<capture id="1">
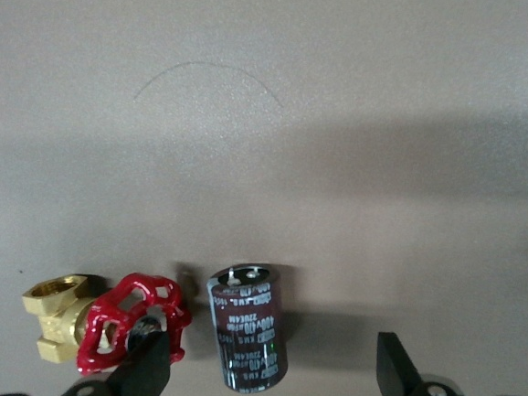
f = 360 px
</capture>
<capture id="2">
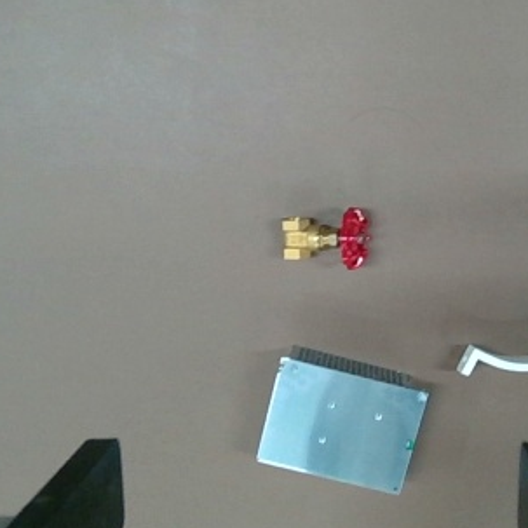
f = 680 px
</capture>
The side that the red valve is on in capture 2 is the right.
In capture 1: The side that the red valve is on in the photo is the left.
